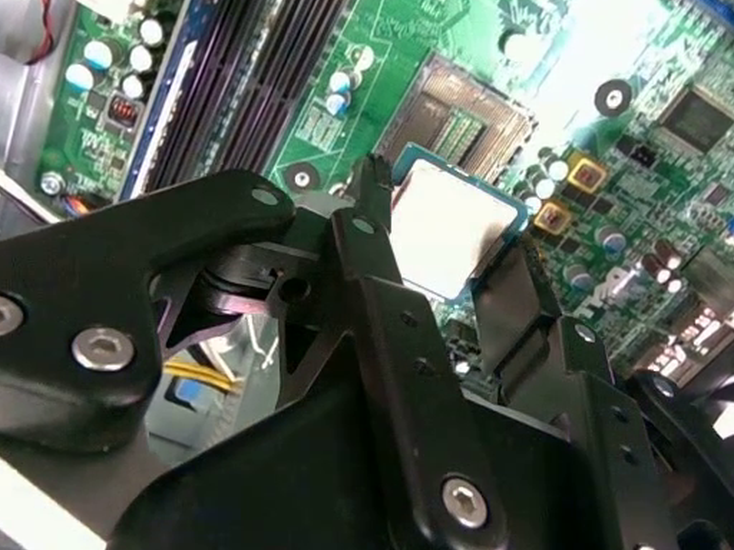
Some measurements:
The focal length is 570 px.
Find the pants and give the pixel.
pants not found
